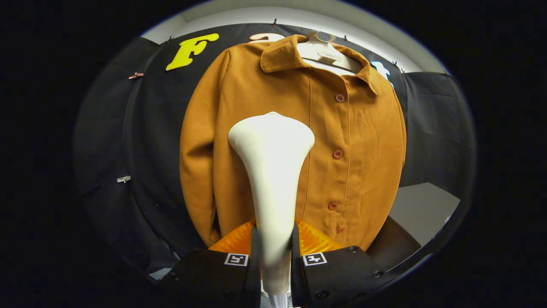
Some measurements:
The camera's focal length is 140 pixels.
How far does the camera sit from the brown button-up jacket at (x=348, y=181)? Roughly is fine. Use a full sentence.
In this image, the depth of the brown button-up jacket at (x=348, y=181) is roughly 204 mm.
